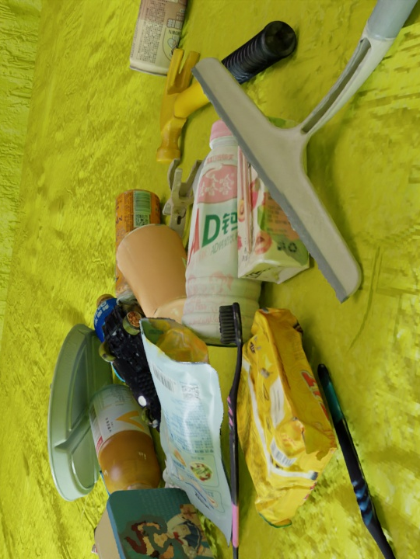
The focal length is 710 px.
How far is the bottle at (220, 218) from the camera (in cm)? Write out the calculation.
Edges: (227, 127), (208, 343)
Physical size ≈ 18.9 cm
Size in the image = √((227 - 208)² + (343 - 127)²) = 217 px
Distance from the camera = focal length × physical size / size in the image = 710 × 18.9 / 217 = 61.8 cm
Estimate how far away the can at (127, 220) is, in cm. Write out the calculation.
Edges: (133, 189), (133, 301)
Physical size ≈ 14.1 cm
Size in the image = 301 - 189 = 112 px
Distance from the camera = focal length × physical size / size in the image = 710 × 14.1 / 112 = 89.4 cm
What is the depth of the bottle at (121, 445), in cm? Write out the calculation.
Edges: (109, 384), (136, 489)
Physical size ≈ 12.7 cm
Size in the image = √((136 - 109)² + (489 - 384)²) = 108 px
Distance from the camera = focal length × physical size / size in the image = 710 × 12.7 / 108 = 83.5 cm
